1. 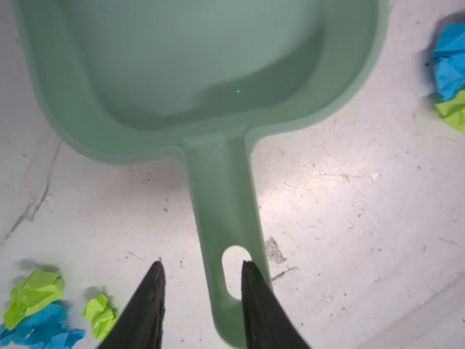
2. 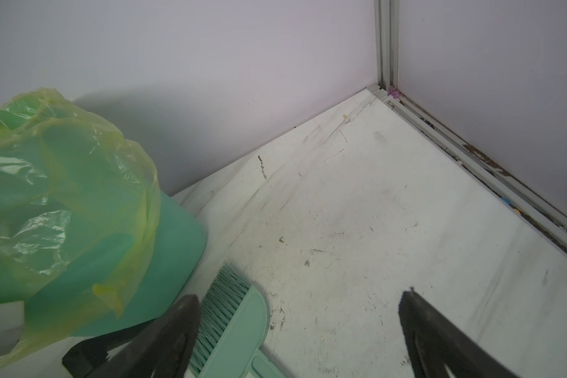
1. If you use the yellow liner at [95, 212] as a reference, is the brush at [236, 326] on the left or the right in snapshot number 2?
right
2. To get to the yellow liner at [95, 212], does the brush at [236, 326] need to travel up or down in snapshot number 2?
up
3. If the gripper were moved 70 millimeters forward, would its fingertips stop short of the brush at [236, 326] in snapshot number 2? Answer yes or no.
yes
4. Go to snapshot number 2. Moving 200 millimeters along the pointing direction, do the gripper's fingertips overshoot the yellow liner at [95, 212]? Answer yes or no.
yes
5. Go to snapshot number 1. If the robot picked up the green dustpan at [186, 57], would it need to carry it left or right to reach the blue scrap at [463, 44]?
right
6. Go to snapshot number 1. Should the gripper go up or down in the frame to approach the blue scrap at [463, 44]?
up
